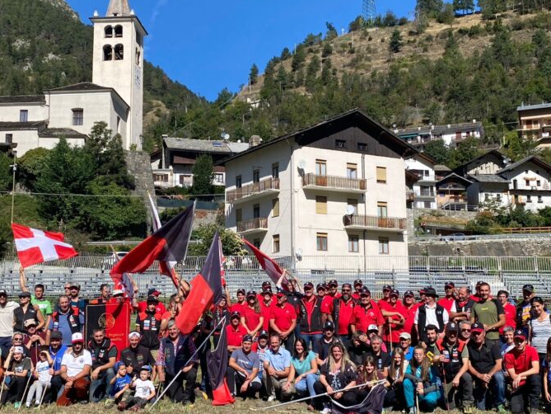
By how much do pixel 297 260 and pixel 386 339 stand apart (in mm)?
24570

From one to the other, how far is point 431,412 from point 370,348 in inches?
66.2

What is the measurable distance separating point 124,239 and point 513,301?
37481mm

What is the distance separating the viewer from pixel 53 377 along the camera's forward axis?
1151cm

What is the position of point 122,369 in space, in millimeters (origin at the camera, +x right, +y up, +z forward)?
(-2668, -2815, 11652)

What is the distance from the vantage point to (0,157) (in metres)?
56.6

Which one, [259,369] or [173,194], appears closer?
[259,369]

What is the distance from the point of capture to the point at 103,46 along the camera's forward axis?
73717 millimetres

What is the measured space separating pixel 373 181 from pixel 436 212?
22.3 meters

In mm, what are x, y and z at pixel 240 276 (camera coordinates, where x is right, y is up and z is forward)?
(-1595, -3196, 30762)

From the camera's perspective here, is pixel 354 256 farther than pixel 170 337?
Yes

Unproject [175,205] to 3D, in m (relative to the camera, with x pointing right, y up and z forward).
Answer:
(-9.63, 0.12, 64.28)

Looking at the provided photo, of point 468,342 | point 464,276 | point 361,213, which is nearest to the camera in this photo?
point 468,342

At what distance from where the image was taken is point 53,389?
1154cm

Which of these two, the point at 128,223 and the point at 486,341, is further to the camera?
the point at 128,223

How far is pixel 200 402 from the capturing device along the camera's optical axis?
38.8 ft

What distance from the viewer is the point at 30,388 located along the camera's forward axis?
11.4m

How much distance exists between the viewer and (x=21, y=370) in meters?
11.4

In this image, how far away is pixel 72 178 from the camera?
2047 inches

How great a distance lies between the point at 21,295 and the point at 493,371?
8.68 meters

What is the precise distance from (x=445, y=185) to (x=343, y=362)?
68.1 m

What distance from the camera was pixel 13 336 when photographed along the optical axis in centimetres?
1184

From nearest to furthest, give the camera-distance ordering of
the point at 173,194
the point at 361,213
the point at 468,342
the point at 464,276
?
the point at 468,342, the point at 464,276, the point at 361,213, the point at 173,194
